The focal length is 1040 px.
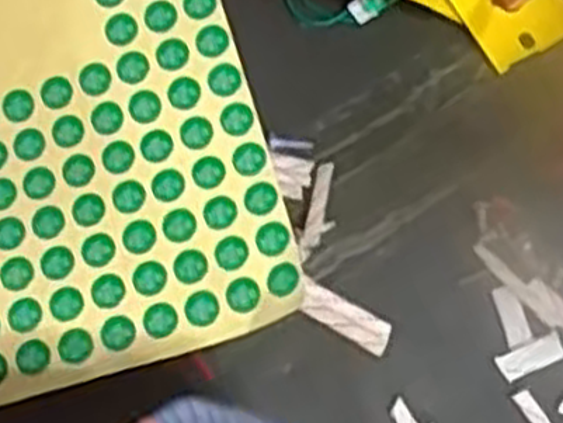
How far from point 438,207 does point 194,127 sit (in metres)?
0.080

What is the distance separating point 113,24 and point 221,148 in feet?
0.161

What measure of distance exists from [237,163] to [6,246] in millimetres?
71

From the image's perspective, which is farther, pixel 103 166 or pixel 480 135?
pixel 480 135

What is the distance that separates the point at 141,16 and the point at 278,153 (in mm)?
60

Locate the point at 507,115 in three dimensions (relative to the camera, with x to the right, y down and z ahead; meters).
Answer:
(0.072, -0.031, 0.333)

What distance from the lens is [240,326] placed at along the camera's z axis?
0.284 metres

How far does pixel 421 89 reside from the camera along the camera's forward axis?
1.109ft

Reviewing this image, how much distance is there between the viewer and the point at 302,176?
0.323 meters

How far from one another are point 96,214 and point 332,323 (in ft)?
0.245

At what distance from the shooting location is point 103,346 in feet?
0.940

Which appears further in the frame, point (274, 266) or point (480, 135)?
point (480, 135)

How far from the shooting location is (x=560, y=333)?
0.303 meters

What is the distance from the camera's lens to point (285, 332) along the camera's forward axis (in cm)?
30.1

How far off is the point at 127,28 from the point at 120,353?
9.3 cm

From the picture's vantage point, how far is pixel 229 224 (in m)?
0.291

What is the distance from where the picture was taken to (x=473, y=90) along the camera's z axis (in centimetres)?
34.0

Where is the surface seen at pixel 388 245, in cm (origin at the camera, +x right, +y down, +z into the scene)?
(3.2, 1.0, 31.5)

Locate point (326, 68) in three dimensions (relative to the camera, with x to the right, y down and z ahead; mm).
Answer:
(15, -48, 343)

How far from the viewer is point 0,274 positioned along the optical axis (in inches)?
11.57
